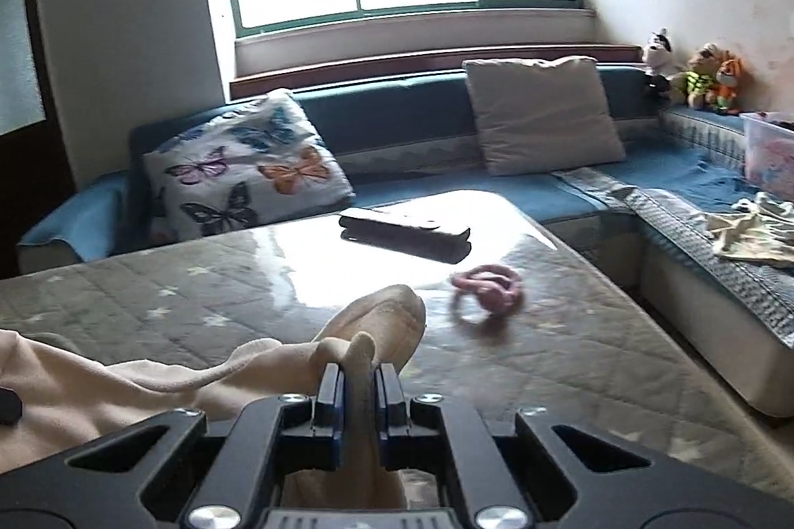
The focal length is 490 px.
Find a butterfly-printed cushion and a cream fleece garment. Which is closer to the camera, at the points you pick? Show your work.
Butterfly-printed cushion: pixel (253, 166), depth: about 156.0 cm
Cream fleece garment: pixel (74, 398), depth: about 22.2 cm
Compare the depths: 22.2 < 156.0
Answer: cream fleece garment
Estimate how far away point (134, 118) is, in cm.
185.3
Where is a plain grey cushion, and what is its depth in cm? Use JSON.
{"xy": [542, 116], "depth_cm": 173.7}
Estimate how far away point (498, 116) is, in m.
1.773
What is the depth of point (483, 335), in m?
0.355
